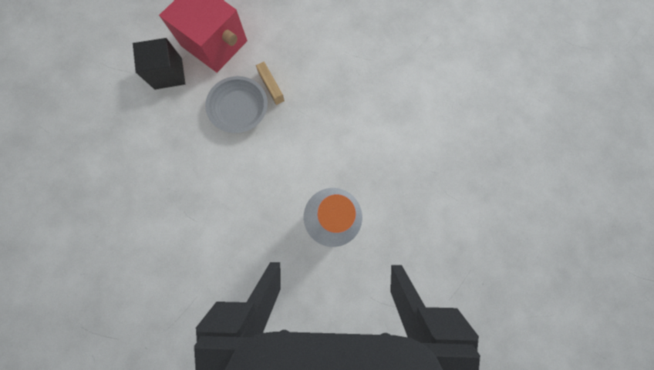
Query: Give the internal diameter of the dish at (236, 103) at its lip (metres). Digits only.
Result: 0.073
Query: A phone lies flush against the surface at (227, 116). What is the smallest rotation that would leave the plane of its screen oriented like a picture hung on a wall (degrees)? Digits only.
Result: 88
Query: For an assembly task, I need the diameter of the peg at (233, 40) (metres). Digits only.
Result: 0.015
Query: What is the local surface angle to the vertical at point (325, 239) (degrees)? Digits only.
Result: 27
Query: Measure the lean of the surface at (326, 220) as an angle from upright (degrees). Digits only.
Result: 90
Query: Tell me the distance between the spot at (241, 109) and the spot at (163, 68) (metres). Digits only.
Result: 0.104
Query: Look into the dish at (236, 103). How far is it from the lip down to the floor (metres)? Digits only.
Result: 0.012
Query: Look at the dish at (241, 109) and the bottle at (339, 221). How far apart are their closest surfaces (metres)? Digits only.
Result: 0.130
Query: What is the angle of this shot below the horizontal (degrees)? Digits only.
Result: 79
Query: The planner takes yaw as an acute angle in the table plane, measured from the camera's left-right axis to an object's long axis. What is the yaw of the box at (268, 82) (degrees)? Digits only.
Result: 61
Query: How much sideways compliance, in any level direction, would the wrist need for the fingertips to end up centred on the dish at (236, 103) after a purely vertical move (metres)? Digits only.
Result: 0.231
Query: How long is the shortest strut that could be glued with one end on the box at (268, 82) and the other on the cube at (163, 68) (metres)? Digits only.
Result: 0.102
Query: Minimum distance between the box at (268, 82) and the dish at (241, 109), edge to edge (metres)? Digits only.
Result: 0.006
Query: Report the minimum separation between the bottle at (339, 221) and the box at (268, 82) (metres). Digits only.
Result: 0.150
